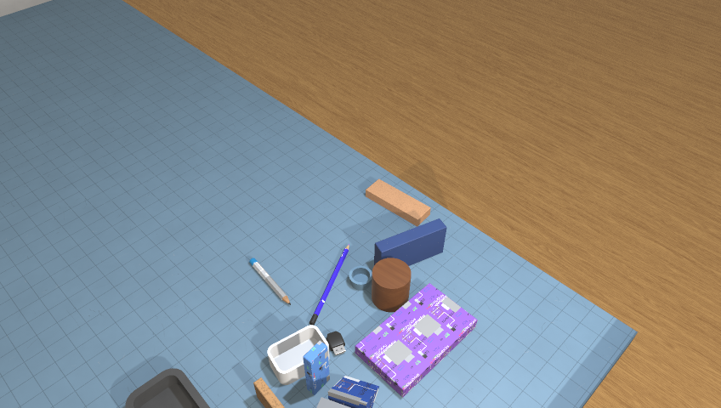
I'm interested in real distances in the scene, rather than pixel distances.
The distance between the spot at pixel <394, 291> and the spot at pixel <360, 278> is 3.1in.
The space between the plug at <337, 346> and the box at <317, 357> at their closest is 1.1in.
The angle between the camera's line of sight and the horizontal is 45 deg.
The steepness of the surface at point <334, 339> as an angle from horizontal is 1 deg.
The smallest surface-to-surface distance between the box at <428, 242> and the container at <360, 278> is 0.4in.
